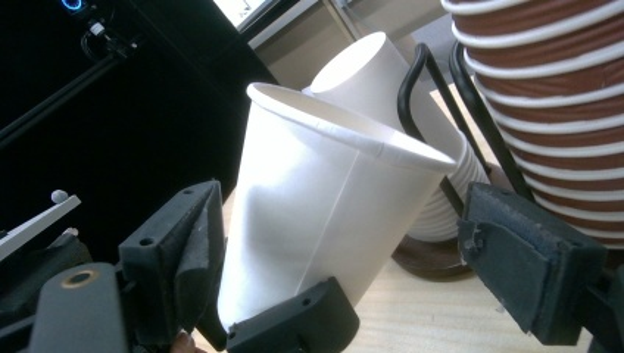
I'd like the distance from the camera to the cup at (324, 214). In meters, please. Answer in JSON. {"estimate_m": 0.09}
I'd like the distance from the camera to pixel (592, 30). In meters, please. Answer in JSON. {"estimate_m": 0.10}
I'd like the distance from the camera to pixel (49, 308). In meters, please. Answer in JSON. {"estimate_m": 0.05}
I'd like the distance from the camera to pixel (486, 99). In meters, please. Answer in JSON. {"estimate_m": 0.15}
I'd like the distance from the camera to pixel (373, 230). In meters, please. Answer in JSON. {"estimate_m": 0.10}
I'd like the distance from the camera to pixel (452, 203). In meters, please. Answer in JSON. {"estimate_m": 0.19}
